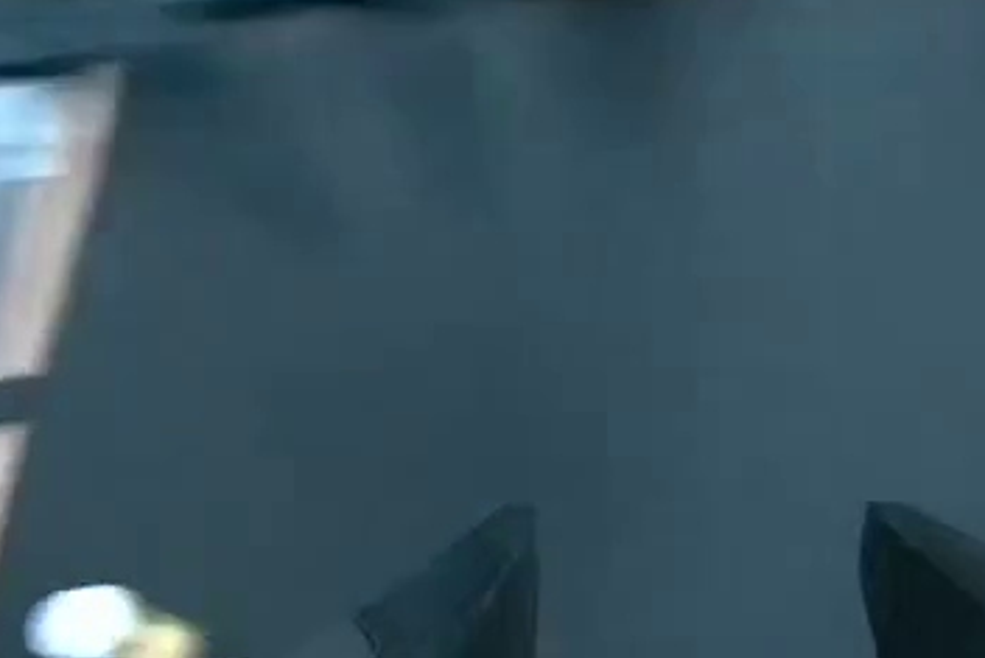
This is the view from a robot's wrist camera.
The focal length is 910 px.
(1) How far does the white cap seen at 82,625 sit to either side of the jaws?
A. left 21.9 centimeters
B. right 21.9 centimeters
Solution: A
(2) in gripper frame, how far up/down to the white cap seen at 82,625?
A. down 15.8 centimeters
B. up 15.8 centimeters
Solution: A
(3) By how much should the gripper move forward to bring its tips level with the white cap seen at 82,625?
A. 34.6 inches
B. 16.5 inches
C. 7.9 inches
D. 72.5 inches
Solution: C
